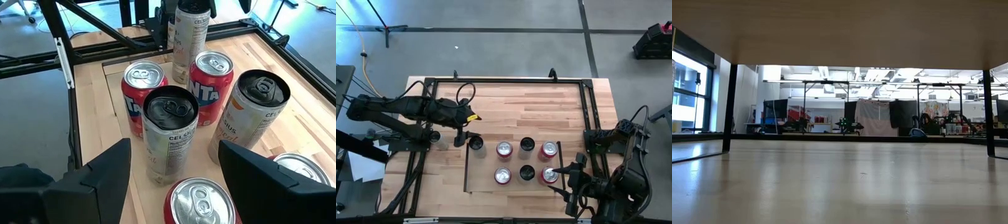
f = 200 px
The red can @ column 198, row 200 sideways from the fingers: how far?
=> right by 0.021 metres
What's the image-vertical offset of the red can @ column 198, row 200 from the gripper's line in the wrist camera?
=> down by 0.076 metres
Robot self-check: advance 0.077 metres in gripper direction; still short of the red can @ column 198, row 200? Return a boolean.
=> false
